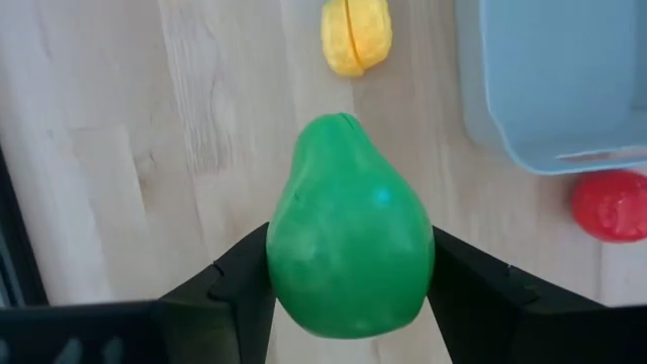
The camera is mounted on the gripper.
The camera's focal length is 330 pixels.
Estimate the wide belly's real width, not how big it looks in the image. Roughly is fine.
42 mm
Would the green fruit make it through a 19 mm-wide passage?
No
